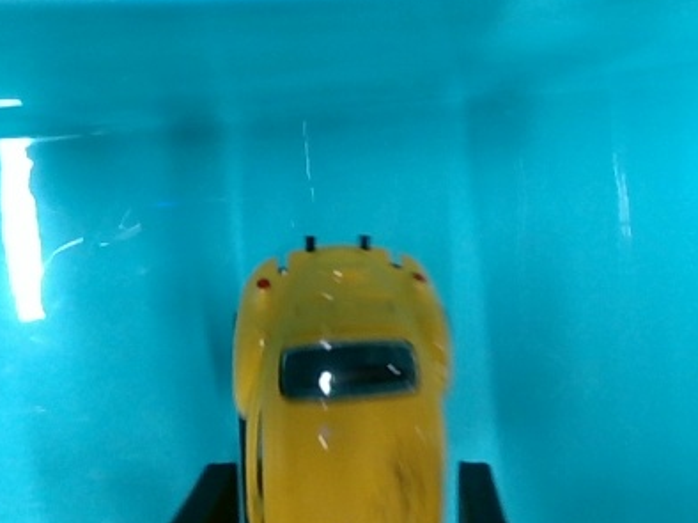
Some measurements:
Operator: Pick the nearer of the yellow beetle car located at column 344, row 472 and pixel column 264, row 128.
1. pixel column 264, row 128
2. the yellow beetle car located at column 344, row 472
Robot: 2. the yellow beetle car located at column 344, row 472
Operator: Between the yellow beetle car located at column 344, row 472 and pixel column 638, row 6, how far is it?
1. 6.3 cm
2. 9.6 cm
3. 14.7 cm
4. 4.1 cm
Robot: 2. 9.6 cm
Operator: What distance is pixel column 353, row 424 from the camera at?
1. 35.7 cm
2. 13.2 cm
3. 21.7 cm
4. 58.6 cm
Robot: 2. 13.2 cm
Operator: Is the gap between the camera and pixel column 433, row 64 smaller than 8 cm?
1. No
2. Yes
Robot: 1. No
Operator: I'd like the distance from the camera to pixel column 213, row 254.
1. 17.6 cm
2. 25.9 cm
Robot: 1. 17.6 cm
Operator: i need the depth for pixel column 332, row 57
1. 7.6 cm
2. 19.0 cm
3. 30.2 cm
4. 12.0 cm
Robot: 4. 12.0 cm
